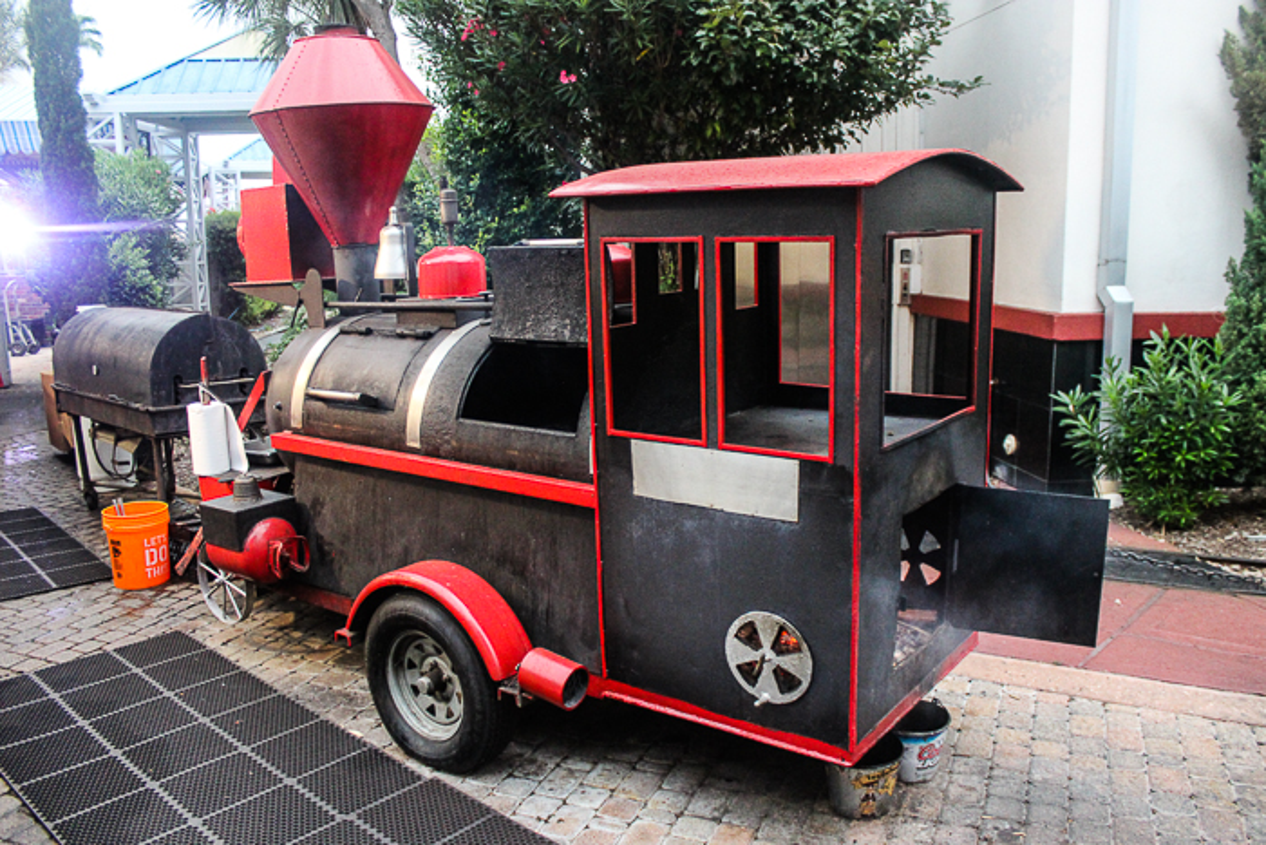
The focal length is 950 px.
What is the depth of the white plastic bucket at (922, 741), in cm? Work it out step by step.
Edge pixels: (931, 698), (906, 783)
True size ≈ 37.3 cm
Size in the image = √((931 - 906)² + (783 - 698)²) = 89 px
Depth = focal length · true size / size in the image = 950 · 37.3 / 89 = 398.1 cm
